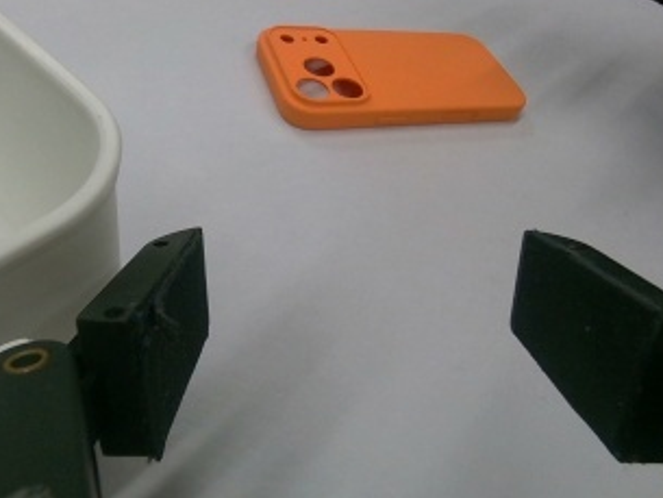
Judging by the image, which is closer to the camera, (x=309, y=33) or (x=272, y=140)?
(x=272, y=140)

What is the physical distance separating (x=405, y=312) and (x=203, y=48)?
0.601 ft

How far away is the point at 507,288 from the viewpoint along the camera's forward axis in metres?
0.206

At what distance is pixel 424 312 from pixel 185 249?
12.1 centimetres

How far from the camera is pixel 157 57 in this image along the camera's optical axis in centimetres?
24.3

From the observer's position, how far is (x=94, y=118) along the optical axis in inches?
2.96

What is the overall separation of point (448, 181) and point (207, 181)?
119 mm

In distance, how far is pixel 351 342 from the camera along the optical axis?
17.1cm

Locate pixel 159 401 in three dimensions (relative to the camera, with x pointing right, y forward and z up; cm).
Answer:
(-2.7, 7.2, -2.4)

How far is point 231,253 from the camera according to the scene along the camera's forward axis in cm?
18.1

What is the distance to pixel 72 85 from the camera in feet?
0.254

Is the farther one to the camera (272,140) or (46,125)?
(272,140)

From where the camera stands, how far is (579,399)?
9.1 cm

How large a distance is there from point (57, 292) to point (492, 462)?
0.479ft

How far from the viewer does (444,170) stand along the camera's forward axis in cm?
24.4

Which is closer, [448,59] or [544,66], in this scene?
[448,59]

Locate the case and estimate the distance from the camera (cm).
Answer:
(385,75), 26.3 cm

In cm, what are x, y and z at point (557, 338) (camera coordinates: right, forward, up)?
(4.5, 9.6, -1.8)
